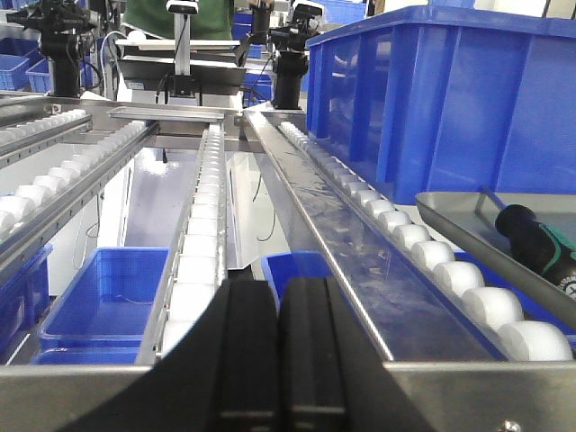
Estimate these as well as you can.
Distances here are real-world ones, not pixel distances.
Query: The spot at <38, 269> is how far from the spot at <505, 133>?
Result: 42.5 inches
Query: Depth reading at the spot at <166, 112>?
Result: 37.6 inches
Query: Could you figure out which of the spot at <38, 269> and the spot at <198, 68> is farther away?
Result: the spot at <198, 68>
Query: depth of the spot at <49, 105> relative to the spot at <505, 133>, how much more
Result: 24.6 inches
Query: Can you tell how far the spot at <348, 69> is from the camera?
Result: 22.2 inches
Query: How far away does the spot at <42, 210> sit from the point where this was shot?
Result: 15.2 inches
